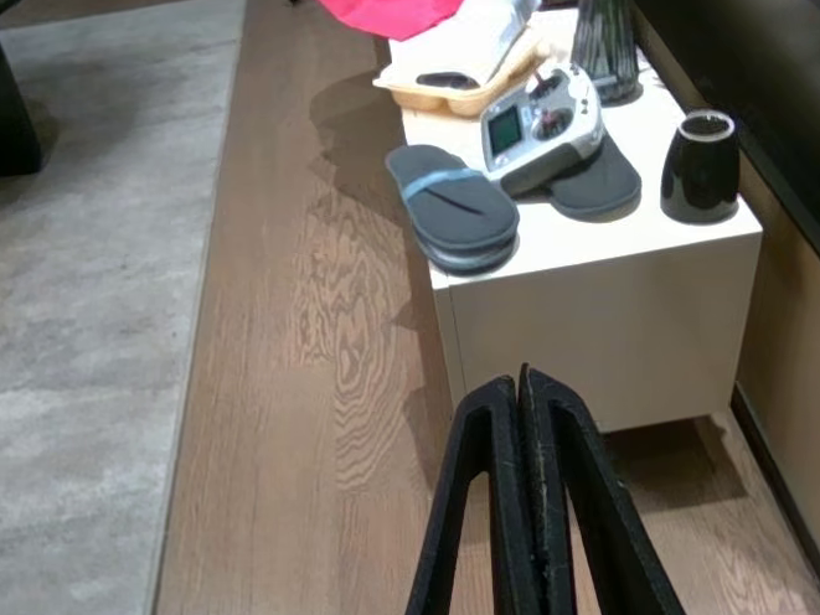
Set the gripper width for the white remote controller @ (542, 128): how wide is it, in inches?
6.1 inches
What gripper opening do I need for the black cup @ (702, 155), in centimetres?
8.3 centimetres
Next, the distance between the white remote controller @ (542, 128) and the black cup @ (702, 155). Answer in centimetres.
20.3 centimetres
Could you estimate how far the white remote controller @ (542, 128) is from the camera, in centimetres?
98.8 centimetres
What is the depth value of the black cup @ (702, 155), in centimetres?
89.9 centimetres
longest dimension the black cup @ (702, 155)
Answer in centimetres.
12.6 centimetres
